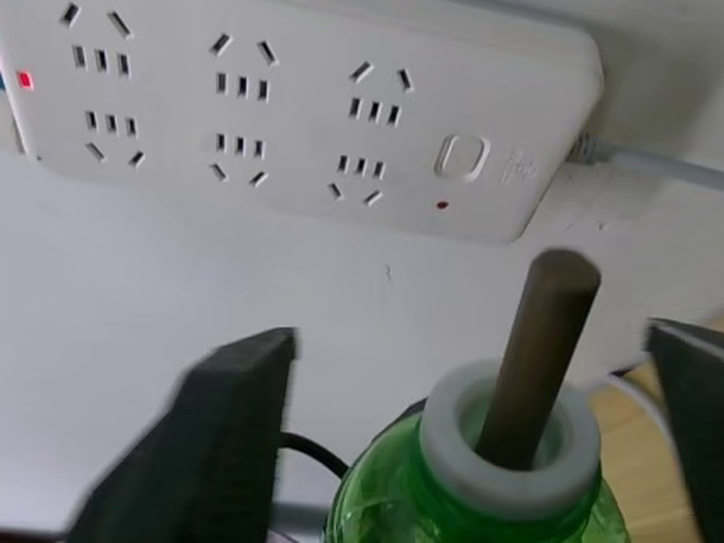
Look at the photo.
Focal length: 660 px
**Question:** What's the camera's distance to the surface at [247, 285], in cm?
**Answer:** 37.8 centimetres

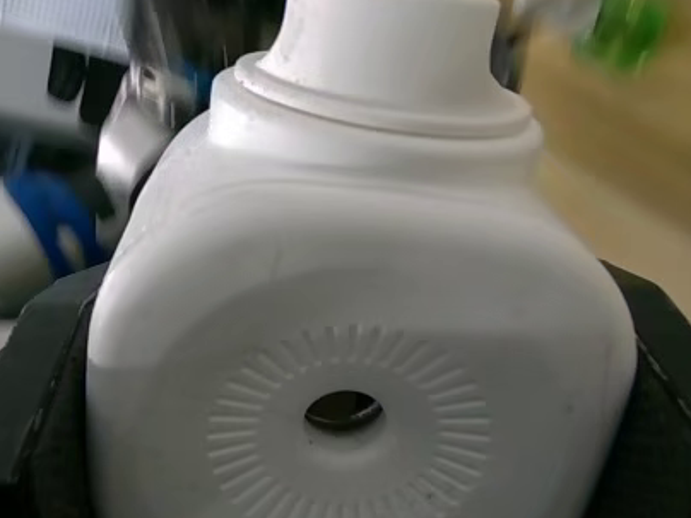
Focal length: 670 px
**Question:** What's the camera's distance to the surface at [407, 288], in cm?
**Answer:** 6.5 centimetres

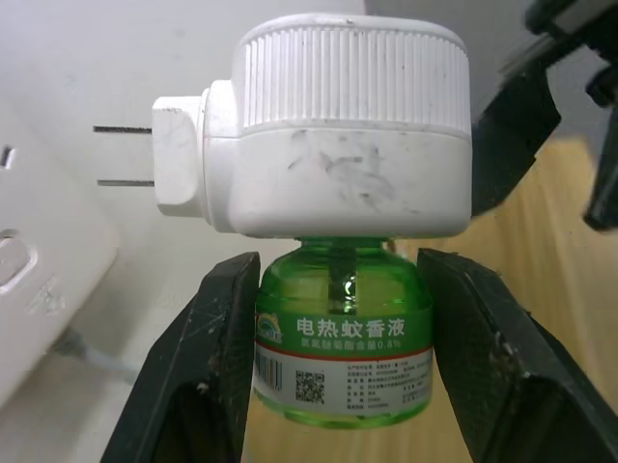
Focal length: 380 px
**Question:** What's the camera's distance to the surface at [367, 374], in cm?
**Answer:** 7.1 centimetres

